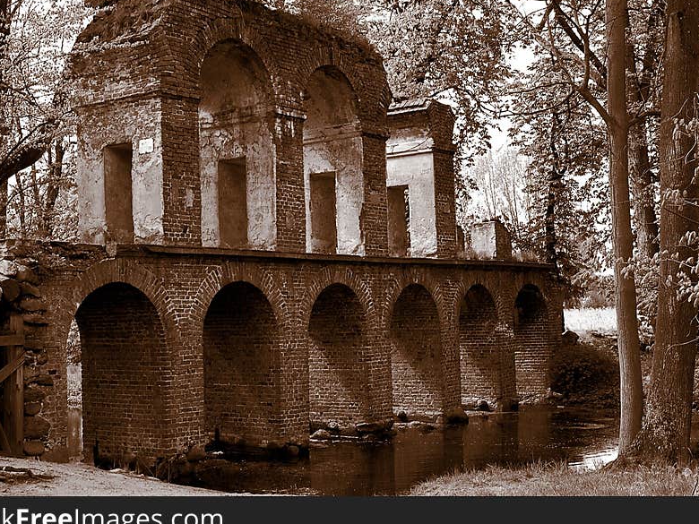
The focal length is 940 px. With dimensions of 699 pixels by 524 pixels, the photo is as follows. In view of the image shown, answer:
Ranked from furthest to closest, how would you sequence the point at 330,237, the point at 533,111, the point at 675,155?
the point at 533,111, the point at 330,237, the point at 675,155

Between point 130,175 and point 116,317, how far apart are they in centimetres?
320

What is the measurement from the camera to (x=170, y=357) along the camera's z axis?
47.4ft

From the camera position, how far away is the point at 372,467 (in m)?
15.0

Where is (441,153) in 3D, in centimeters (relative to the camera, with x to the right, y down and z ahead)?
(215, -254, 2215)

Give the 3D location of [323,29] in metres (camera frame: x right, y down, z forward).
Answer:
(-0.50, -4.57, 18.51)

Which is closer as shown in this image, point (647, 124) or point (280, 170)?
point (280, 170)

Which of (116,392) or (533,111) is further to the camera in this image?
(533,111)

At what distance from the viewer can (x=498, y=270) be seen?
23069mm

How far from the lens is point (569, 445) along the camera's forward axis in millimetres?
16686

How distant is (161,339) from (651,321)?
8.46 metres

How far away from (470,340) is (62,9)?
12268 millimetres

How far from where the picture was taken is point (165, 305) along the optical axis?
14293mm

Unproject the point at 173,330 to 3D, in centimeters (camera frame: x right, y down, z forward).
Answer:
(-271, 105, 1447)

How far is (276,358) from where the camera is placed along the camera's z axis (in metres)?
16.5

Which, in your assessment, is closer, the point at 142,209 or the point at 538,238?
the point at 142,209

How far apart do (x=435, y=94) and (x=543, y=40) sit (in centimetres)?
1293

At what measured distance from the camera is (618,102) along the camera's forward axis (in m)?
12.4

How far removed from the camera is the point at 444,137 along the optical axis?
22196 mm

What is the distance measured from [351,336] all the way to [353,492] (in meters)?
6.34

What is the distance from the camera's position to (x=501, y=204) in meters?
50.6

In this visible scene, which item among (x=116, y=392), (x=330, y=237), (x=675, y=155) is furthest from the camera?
(x=330, y=237)

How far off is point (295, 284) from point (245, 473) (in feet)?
11.9
